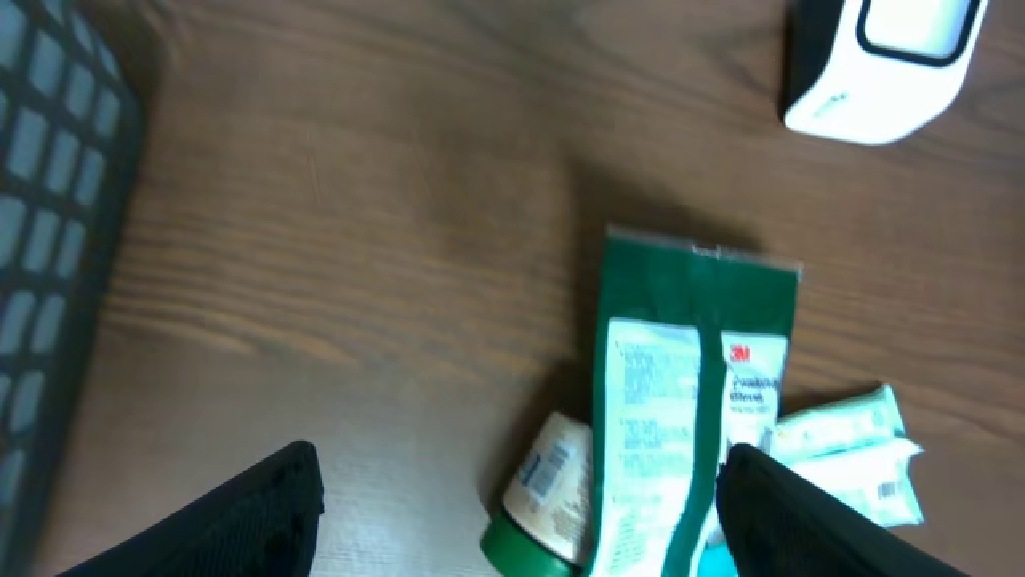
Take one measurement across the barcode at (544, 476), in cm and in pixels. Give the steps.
Physical size ≈ 3.0 cm
Edges: (532, 494), (568, 446)
Apparent size = √((568 - 532)² + (494 - 446)²) = 60 px
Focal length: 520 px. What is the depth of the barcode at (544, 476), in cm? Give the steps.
Depth = focal length × physical size / apparent size = 520 × 3.0 / 60 = 26.0 cm
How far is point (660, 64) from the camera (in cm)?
35.7
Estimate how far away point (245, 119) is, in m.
0.32
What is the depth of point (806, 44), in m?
0.34
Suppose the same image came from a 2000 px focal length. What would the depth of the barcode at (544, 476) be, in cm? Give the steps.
Depth = focal length × physical size / apparent size = 2000 × 3.0 / 60 = 100.0 cm
